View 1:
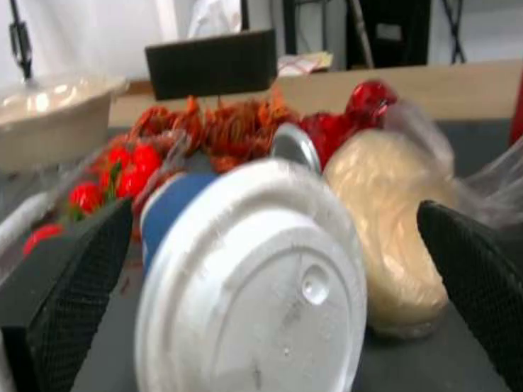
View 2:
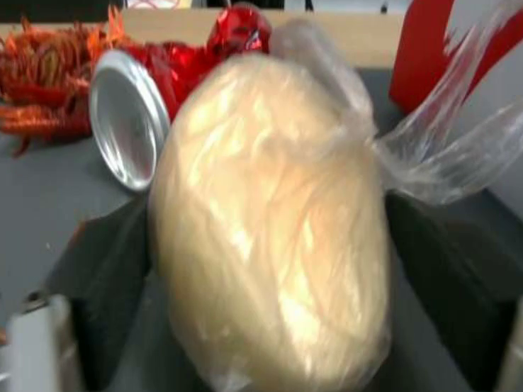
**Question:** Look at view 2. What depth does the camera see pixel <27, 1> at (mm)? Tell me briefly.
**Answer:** Relative to the camera, pixel <27, 1> sits at a depth of 434 mm.

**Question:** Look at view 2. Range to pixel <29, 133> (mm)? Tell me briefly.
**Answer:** The range from the camera to pixel <29, 133> is 206 mm.

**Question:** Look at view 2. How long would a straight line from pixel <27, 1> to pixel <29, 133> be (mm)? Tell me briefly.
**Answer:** The real-world distance between pixel <27, 1> and pixel <29, 133> is approximately 326 mm.

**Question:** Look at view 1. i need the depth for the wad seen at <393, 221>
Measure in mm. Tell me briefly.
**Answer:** The wad seen at <393, 221> is at a depth of 174 mm.

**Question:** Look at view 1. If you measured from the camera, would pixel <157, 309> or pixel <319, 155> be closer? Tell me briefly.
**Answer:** In the depth comparison of pixel <157, 309> and pixel <319, 155>, the closer one is pixel <157, 309>.

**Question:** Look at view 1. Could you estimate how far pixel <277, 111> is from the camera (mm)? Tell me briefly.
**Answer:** Relative to the camera, pixel <277, 111> sits at a depth of 400 mm.

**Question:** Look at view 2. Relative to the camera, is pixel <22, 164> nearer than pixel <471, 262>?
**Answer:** no

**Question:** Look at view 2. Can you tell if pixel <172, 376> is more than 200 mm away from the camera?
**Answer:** no

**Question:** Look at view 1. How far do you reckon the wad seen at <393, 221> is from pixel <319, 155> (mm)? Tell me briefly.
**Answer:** The straight-line distance between the wad seen at <393, 221> and pixel <319, 155> is 121 mm.

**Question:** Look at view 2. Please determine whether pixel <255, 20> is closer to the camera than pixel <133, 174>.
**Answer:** no

